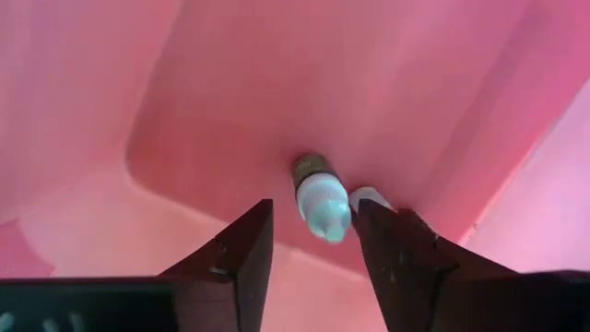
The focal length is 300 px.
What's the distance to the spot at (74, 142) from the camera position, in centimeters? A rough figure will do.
The range from the camera to the spot at (74, 142) is 12 cm.
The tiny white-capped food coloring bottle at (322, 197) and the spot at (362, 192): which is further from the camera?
Of the tiny white-capped food coloring bottle at (322, 197) and the spot at (362, 192), the more remote from the camera is the spot at (362, 192).
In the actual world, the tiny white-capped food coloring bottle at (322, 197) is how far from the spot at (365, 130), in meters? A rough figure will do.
Measured point to point, the tiny white-capped food coloring bottle at (322, 197) and the spot at (365, 130) are 0.05 m apart.
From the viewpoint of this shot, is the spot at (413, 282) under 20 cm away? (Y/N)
Y.
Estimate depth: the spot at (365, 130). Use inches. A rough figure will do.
From where the picture was taken, the spot at (365, 130) is about 5 in away.
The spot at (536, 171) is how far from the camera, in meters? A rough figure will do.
The estimated depth of the spot at (536, 171) from the camera is 0.15 m.
